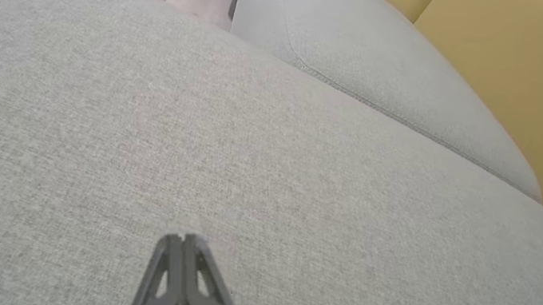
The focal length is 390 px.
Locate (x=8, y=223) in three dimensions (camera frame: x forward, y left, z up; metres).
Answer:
(0.124, 0.095, -0.024)

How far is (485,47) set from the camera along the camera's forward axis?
48.57 inches

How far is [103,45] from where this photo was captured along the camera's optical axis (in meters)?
0.242

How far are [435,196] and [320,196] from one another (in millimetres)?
127

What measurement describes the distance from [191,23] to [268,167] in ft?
0.634

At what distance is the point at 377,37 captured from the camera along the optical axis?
0.825 meters

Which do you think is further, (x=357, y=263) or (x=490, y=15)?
(x=490, y=15)

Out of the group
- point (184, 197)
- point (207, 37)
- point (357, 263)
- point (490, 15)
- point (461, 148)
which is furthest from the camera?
point (490, 15)

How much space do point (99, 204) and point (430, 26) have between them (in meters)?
1.586

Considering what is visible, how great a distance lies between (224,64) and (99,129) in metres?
0.155

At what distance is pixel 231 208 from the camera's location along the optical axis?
0.190 m

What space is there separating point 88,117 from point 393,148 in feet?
0.846

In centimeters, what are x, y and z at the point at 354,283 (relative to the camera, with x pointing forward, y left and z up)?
(19.9, -4.1, -6.5)

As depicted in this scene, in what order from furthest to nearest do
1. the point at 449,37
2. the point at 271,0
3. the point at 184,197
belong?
the point at 449,37, the point at 271,0, the point at 184,197

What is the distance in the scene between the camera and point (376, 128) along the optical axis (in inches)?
15.12

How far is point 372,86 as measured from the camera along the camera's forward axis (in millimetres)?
654

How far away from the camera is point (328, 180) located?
257 mm

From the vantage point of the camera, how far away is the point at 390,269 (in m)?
0.223

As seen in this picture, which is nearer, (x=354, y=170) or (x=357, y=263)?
(x=357, y=263)

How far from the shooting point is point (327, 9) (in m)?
0.853

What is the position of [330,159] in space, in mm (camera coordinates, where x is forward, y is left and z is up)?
(279, -38, -5)

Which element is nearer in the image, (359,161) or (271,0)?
(359,161)

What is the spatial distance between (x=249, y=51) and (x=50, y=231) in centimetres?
28.6
